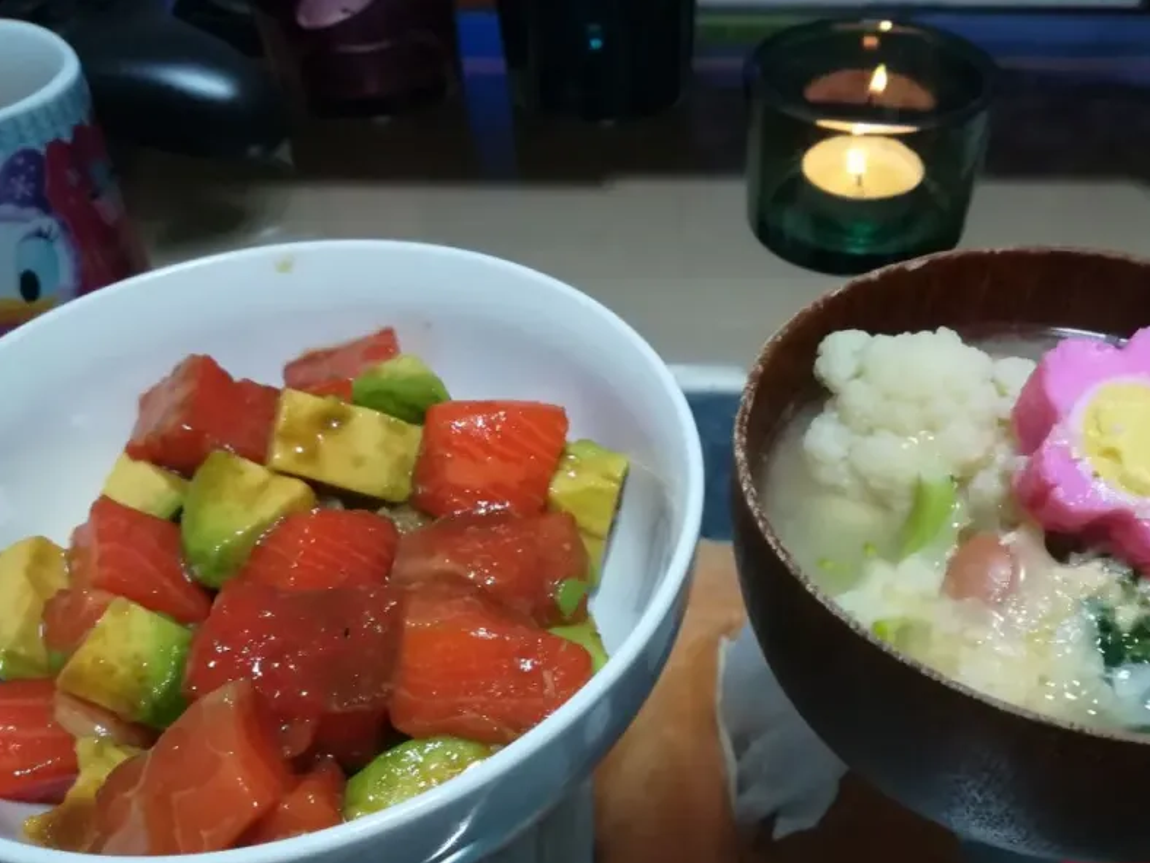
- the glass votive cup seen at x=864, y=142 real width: 3 in.
